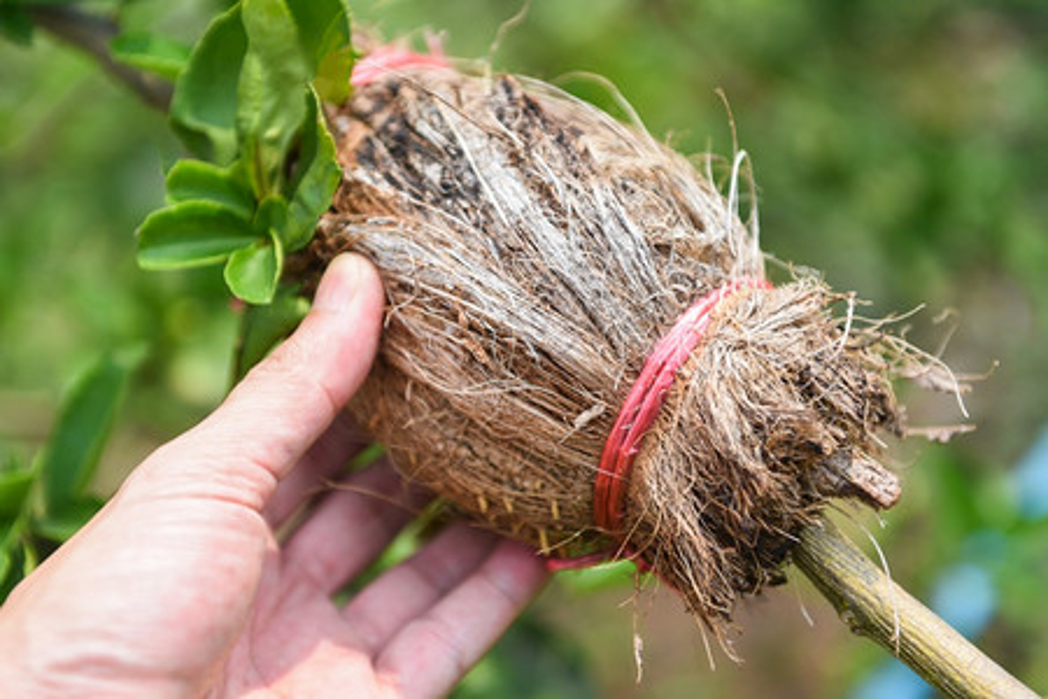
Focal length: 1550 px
Q1. what is distance of the green leaf at (310, 180) to the camera
Measure in centimeters. Use a full sentence.
A1. Along the camera's viewing axis, the green leaf at (310, 180) is 38.6 cm out.

Q2. Teleop here, how wide is the pink string at (646, 418) so I can set the jaws in centimeters? Tell me briefly.
A2. The pink string at (646, 418) is roughly 0.9 cm across.

Q3. how far away is the coconut husk ball from the camera in this shot
Measure in centimeters. Use a full sentence.
A3. Seen from the camera, the coconut husk ball lies at a depth of 38.0 cm.

Q4. Would you say the coconut husk ball is wider than 5 cm? Answer yes or no.
A4. yes

Q5. Tell me how far it is between the green leaf at (310, 180) and the coconut husk ball at (595, 336). Measure in centimeters. Use a full sentence.
A5. The Euclidean distance from the green leaf at (310, 180) to the coconut husk ball at (595, 336) measures 8.1 cm.

